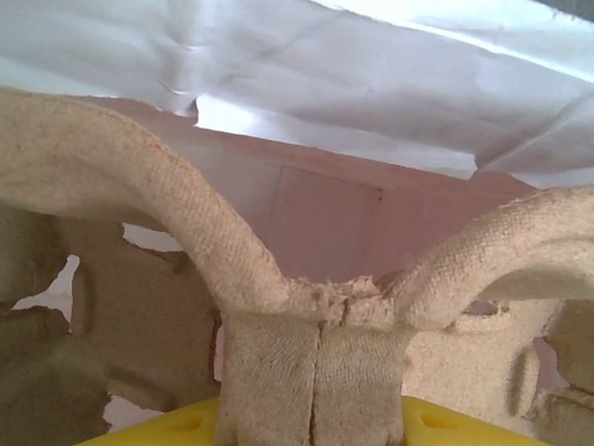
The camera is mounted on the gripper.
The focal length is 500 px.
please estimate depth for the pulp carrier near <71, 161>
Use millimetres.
67 mm

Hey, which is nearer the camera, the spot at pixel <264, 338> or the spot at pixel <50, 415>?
the spot at pixel <264, 338>

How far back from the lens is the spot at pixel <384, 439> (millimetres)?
68 mm

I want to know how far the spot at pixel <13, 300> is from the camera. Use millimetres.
111 mm

